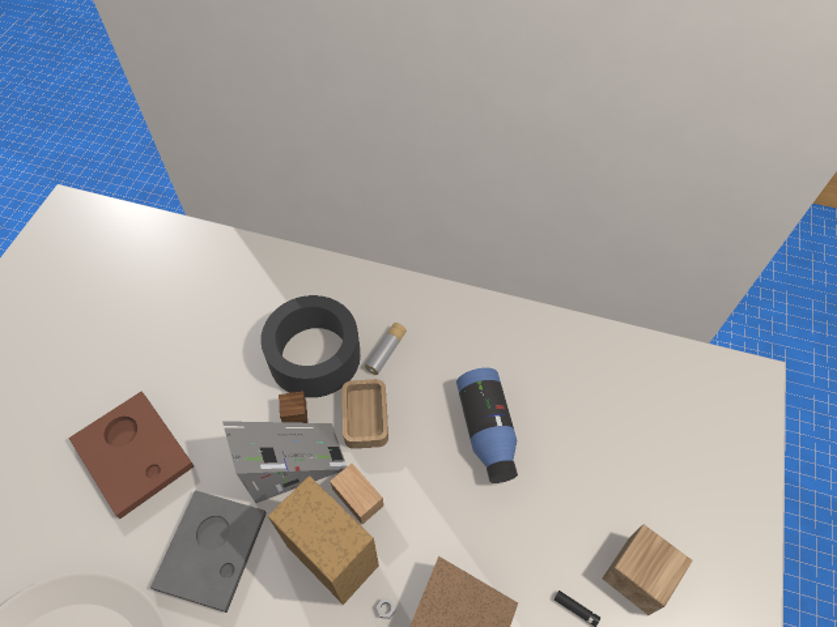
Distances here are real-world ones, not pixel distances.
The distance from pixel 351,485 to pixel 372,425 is 8.0 cm.
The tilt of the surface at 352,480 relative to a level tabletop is 0°.
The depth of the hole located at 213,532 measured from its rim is 0.4 cm.
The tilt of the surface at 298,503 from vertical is 90°.
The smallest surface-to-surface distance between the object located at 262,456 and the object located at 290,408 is 1.0 cm.
